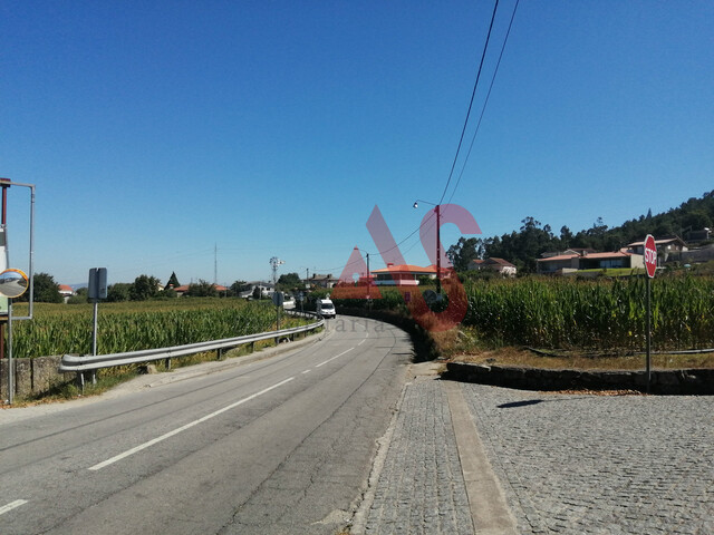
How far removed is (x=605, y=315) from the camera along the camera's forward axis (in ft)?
50.1

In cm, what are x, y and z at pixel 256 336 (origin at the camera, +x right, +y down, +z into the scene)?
(-483, 328, 2392)

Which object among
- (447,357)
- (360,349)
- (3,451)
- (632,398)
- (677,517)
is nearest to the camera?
(677,517)

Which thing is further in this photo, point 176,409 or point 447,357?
point 447,357

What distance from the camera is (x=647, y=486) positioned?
4.62 meters

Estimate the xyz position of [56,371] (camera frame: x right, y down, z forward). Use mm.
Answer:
(-7129, 2473, 11867)

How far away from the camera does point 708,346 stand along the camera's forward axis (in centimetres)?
1373

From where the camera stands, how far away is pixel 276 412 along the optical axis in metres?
9.61

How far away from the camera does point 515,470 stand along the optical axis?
571cm

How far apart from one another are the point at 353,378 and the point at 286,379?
202 centimetres

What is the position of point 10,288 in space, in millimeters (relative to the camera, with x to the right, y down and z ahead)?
(-7159, 427, 10344)

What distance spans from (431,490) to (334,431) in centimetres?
308

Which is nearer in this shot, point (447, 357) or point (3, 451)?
point (3, 451)

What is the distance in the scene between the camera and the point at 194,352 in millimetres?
18047

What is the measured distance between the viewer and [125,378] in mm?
13742

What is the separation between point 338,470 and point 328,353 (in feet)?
60.0

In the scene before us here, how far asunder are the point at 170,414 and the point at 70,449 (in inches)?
104

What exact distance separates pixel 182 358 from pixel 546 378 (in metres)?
13.6

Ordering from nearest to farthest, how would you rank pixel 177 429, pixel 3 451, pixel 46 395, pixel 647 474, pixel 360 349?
pixel 647 474
pixel 3 451
pixel 177 429
pixel 46 395
pixel 360 349

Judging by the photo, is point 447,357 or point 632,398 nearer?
point 632,398

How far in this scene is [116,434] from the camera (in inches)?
304

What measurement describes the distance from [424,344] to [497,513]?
21696mm

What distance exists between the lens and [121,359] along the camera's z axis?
44.4 feet
